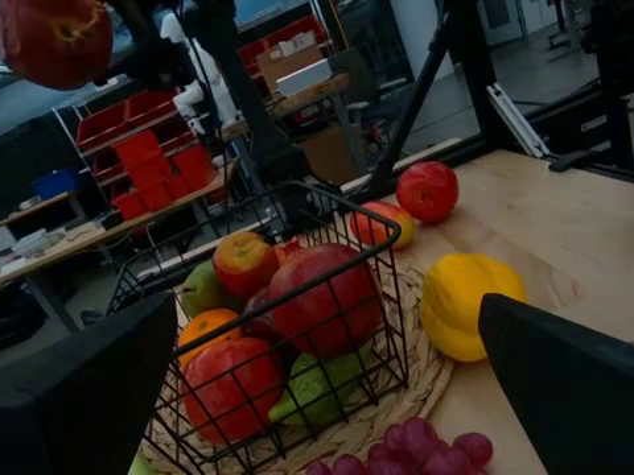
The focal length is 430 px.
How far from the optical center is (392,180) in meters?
0.777

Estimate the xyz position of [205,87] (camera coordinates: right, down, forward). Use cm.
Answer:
(-57.9, -77.4, 218.7)

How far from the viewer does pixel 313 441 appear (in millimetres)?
308

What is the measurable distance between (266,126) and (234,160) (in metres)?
1.875

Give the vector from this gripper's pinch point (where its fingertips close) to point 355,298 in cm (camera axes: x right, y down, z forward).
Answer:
(2.0, 2.1, 18.0)

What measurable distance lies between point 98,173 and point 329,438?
3959mm

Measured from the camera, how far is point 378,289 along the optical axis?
301 millimetres

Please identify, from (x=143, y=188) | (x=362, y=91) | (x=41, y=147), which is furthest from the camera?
(x=41, y=147)

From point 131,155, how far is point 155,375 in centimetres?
220.0

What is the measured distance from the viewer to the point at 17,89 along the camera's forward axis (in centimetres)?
442.8

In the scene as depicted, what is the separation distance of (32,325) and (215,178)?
8.205 feet

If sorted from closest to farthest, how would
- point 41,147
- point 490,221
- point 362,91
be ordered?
1. point 490,221
2. point 362,91
3. point 41,147

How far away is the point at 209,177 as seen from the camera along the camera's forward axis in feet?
7.473

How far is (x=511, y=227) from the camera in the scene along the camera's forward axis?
497 millimetres

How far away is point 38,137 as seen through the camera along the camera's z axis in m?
4.305

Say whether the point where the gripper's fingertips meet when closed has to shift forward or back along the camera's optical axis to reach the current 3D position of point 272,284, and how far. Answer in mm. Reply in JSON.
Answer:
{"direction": "forward", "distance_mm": 199}

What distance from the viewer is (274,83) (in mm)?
2643

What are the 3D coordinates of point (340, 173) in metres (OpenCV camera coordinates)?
(0.149, -0.428, 2.877)

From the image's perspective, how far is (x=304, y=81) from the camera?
2.427 meters

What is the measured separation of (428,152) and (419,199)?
31.6 cm

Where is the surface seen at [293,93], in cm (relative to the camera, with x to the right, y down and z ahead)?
(-13.5, -82.1, 242.8)

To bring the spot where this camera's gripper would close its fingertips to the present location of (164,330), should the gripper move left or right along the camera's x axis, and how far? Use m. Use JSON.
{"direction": "left", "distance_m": 0.040}

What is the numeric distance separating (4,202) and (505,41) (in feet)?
20.138

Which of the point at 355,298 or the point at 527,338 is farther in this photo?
the point at 355,298

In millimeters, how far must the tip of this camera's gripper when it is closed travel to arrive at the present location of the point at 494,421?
223

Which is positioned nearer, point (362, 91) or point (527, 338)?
point (527, 338)

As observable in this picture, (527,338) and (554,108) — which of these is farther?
(554,108)
